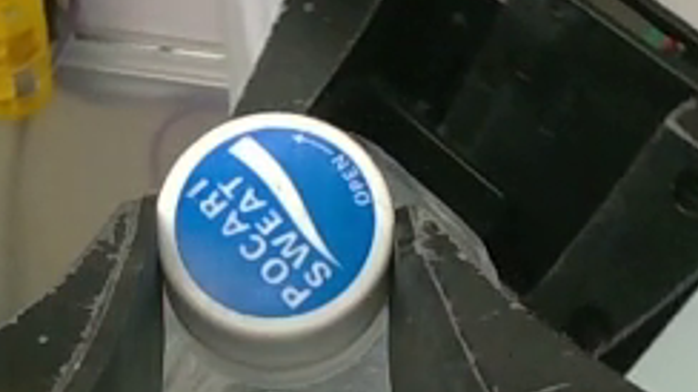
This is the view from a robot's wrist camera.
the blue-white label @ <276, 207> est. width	0.024 m
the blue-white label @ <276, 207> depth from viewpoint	0.134 m
